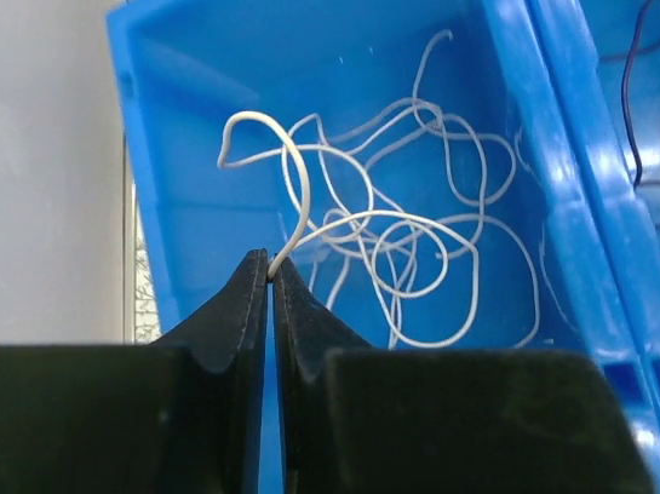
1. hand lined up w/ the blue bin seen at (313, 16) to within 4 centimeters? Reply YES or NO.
YES.
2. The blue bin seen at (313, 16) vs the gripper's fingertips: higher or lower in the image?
Higher.
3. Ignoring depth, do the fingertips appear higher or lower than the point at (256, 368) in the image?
Higher.
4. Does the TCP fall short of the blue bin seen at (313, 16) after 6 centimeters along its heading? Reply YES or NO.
YES.
